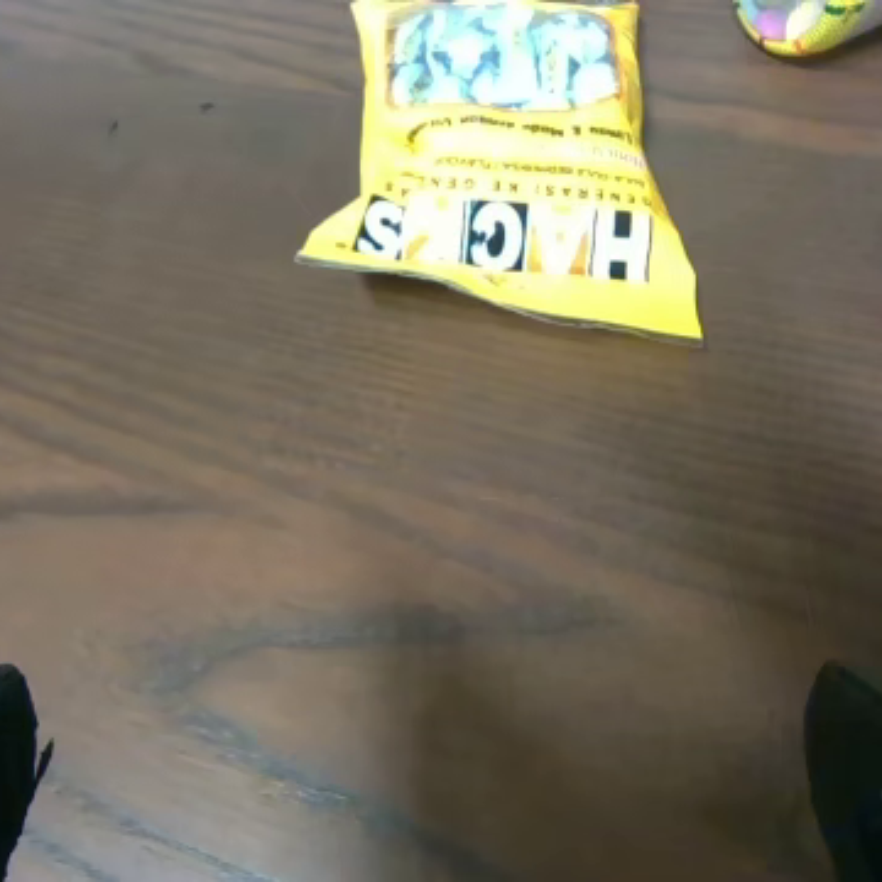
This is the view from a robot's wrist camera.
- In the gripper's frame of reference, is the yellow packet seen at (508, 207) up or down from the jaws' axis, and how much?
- Up by 3.7 centimeters
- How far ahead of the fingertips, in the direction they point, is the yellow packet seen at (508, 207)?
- 16.3 centimeters
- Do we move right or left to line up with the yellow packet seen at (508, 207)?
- Right
